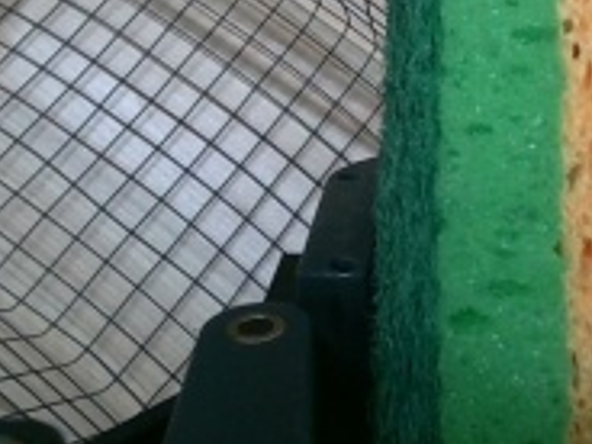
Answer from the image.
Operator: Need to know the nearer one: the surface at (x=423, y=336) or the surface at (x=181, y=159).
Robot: The surface at (x=423, y=336)
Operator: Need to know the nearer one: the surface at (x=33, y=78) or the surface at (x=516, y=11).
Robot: The surface at (x=516, y=11)
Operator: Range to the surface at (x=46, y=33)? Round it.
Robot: 26 cm
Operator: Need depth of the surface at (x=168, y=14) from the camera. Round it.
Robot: 26 cm
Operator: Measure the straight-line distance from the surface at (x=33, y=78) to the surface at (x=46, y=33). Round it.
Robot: 2 cm
